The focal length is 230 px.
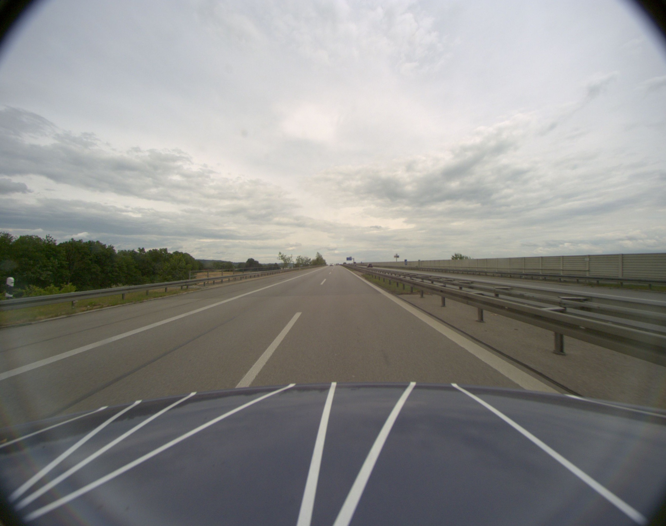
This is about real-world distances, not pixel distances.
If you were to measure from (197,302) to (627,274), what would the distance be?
26.0 metres

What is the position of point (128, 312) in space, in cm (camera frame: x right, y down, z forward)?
(-794, 180, 903)

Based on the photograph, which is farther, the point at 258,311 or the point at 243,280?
the point at 243,280

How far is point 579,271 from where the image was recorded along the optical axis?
1832cm

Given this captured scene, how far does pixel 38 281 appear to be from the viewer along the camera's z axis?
2371 inches

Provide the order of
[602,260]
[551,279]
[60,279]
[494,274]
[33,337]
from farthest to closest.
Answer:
[60,279]
[494,274]
[551,279]
[602,260]
[33,337]

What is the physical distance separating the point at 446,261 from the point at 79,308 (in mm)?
43792

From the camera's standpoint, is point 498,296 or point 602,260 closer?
point 498,296

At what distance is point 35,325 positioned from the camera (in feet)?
23.4

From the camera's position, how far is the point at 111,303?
10529 mm

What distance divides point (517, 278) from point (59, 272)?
323ft

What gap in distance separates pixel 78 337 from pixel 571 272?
2889cm

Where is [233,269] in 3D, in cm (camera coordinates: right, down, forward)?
(-1032, 42, 2403)

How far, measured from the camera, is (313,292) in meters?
13.3

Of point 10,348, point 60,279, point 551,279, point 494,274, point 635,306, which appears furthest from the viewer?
point 60,279

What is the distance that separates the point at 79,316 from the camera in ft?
26.9

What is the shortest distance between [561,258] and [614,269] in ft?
12.9

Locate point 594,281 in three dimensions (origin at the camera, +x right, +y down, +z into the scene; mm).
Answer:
(17919, 1104, 16110)

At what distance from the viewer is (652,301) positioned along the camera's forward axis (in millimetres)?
10265

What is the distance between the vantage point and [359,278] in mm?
24870

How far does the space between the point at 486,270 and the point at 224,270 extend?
101ft

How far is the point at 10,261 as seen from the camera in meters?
53.8

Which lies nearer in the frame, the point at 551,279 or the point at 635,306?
the point at 635,306
